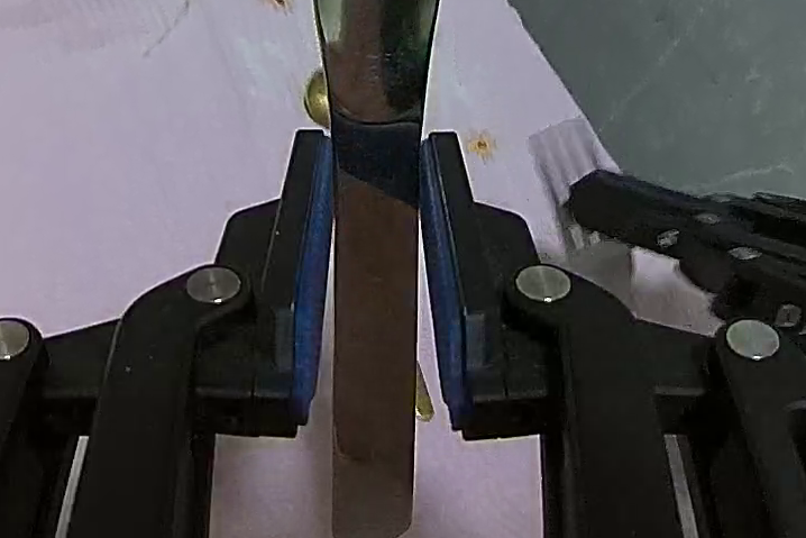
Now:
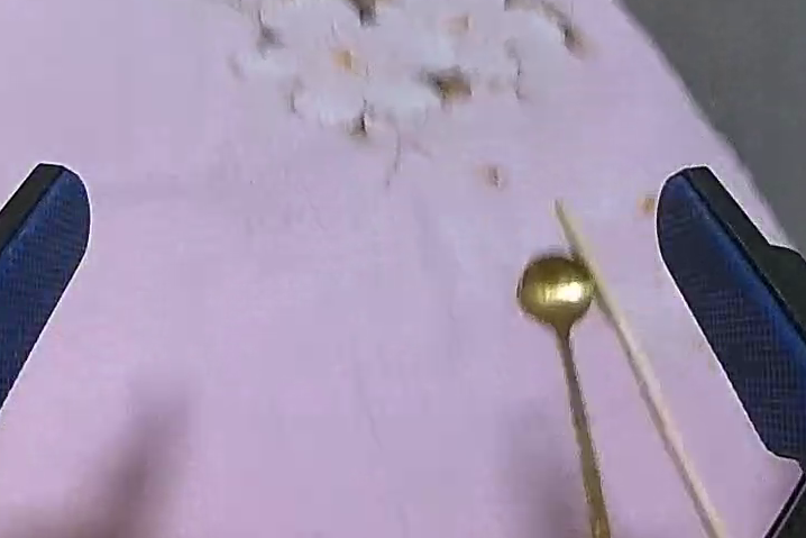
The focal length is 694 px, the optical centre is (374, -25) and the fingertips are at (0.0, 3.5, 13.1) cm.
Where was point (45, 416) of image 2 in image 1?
out of view
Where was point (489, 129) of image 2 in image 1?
out of view
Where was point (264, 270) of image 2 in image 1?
[73, 82]
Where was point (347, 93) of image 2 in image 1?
out of view
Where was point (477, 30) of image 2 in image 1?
out of view
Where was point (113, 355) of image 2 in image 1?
out of view
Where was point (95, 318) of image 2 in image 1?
out of view
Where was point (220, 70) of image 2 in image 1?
out of view
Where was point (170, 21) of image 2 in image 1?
out of view
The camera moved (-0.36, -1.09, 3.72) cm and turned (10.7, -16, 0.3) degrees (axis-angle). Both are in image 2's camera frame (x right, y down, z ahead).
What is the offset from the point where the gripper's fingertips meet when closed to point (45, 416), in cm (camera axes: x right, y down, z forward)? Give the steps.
Match in image 1: out of view, so can't triangulate
Estimated depth ≈ 15.8 cm
Right of the camera ≈ -9.8 cm
Down from the camera ≈ 13.1 cm
Offset = (right, down, depth) − fingertips = (-9.8, 13.1, 15.8) − (0.0, 3.5, 13.1) = (-9.8, 9.6, 2.7) cm
If I closed now, would that point be between the fingertips? no
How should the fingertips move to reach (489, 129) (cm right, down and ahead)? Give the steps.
Match in image 1: out of view, so can't triangulate
Estimated depth ≈ 29.8 cm
Right of the camera ≈ 5.1 cm
Down from the camera ≈ 6.8 cm
Offset = (right, down, depth) − fingertips = (5.1, 6.8, 29.8) − (0.0, 3.5, 13.1) = (5.1, 3.3, 16.7) cm
If I closed now, would that point be between the fingertips? no
